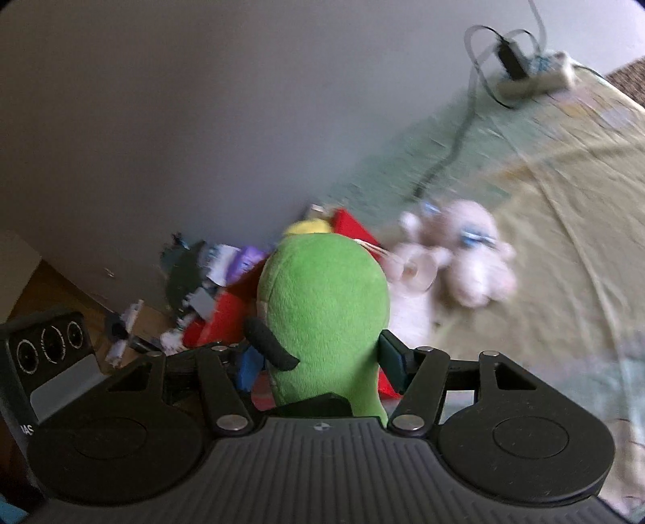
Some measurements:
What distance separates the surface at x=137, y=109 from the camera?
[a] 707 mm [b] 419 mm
a
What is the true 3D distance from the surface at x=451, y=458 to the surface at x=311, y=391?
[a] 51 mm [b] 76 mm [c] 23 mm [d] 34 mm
b
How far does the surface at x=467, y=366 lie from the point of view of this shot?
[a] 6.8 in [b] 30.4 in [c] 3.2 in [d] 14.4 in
c
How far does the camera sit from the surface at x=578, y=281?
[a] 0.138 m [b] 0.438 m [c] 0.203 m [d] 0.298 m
c
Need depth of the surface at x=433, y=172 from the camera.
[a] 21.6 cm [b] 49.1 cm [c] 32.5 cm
b
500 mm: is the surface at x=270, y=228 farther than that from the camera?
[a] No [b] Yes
b
